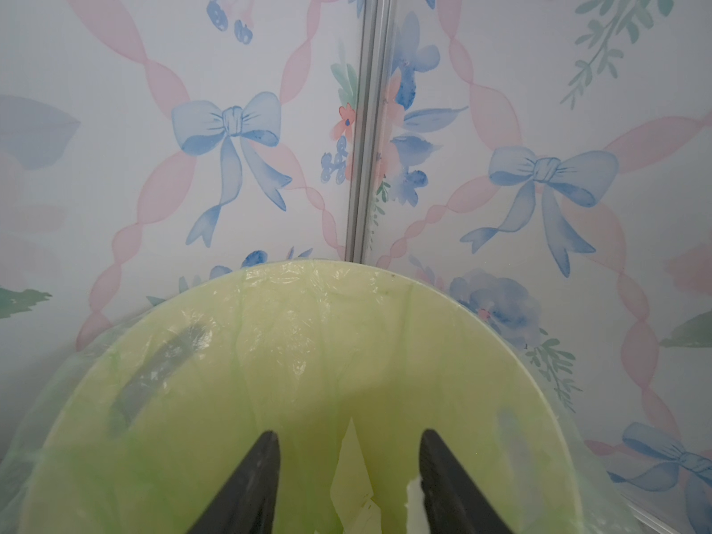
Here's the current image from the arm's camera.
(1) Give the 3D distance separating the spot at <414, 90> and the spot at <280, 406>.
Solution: Around 0.461 meters.
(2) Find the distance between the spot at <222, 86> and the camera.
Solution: Around 0.343 meters.
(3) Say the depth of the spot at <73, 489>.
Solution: Around 0.124 meters.
